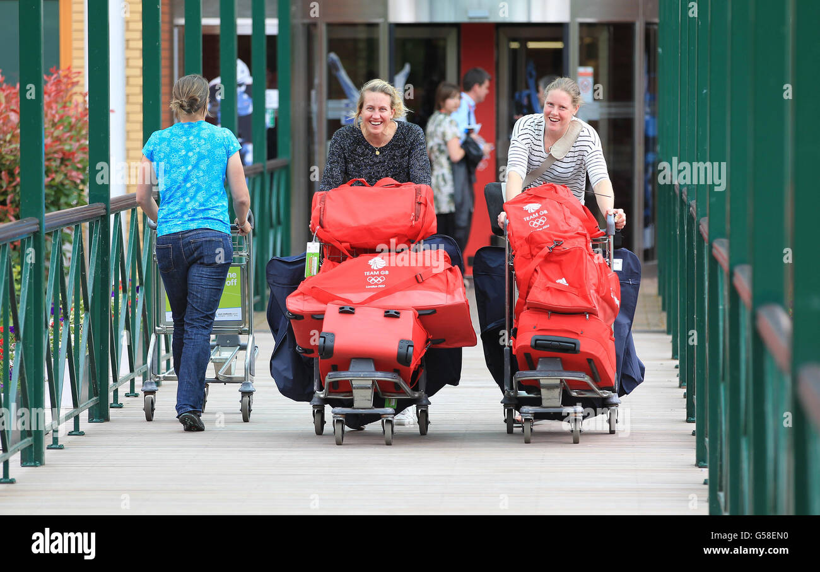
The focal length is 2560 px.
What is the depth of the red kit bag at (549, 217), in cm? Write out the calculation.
Edges: (509, 241), (595, 219)
True size ≈ 34.8 cm
Size in pixels = √((595 - 509)² + (241 - 219)²) = 89 px
Depth = focal length × true size / size in pixels = 2560 × 34.8 / 89 = 1001.0 cm
